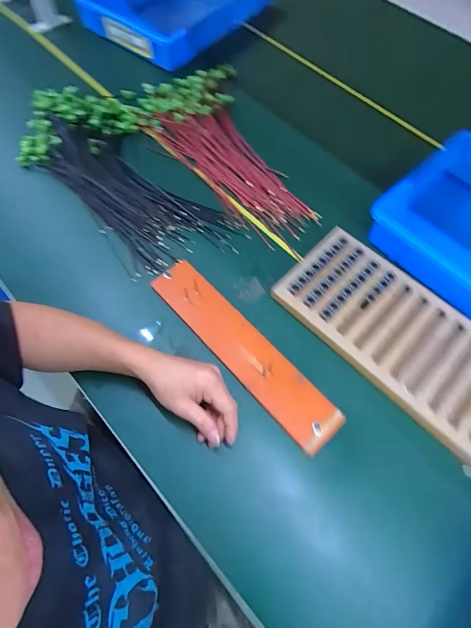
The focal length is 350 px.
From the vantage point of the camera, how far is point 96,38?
0.761 m

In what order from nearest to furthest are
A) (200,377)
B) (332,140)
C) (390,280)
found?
(200,377) → (390,280) → (332,140)

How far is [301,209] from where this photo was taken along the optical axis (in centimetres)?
63.3

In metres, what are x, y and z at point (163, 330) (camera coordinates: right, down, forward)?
(-0.111, 0.026, 0.544)

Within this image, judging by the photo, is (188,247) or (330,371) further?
(188,247)

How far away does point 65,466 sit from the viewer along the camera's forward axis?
12.61 inches

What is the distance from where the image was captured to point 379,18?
0.865 metres

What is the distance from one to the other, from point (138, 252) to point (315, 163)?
0.377 m

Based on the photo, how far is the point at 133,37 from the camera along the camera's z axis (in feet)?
2.313

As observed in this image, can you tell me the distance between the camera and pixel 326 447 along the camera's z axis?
19.35 inches

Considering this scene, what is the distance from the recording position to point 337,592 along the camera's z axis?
0.431m

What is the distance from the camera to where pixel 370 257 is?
0.566 m

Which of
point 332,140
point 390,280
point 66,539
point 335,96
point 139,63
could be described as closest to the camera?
point 66,539

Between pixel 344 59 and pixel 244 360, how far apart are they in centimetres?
98.6

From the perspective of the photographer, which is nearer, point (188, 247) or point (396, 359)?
point (396, 359)

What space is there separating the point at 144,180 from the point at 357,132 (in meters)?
0.592

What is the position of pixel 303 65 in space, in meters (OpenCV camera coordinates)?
(0.154, -0.564, 0.802)

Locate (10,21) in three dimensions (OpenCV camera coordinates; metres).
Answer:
(-0.491, -0.639, 0.771)

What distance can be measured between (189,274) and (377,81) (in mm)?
953

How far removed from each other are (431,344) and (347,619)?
36.3 centimetres

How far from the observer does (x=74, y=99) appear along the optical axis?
0.655 m

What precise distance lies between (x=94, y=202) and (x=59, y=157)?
0.376ft

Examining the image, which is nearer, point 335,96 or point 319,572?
point 319,572
